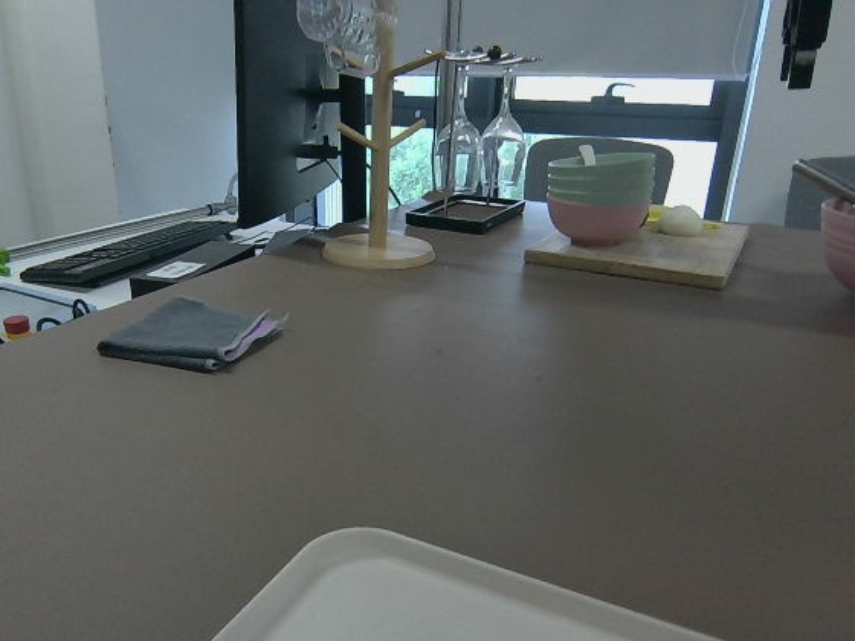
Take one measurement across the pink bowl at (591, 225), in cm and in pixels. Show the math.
Physical span ≈ 11.4 cm
Edges: (552, 219), (642, 225)
Span in the image = √((642 − 552)² + (225 − 219)²) = 90 px
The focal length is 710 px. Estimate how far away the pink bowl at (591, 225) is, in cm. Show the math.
Depth = focal length × physical span ÷ span in the image = 710 × 11.4 ÷ 90 = 89.9 cm
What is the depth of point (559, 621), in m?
0.32
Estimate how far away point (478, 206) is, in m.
1.21
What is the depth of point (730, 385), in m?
0.57
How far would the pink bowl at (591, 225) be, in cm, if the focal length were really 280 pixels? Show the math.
Depth = focal length × physical span ÷ span in the image = 280 × 11.4 ÷ 90 = 35.5 cm
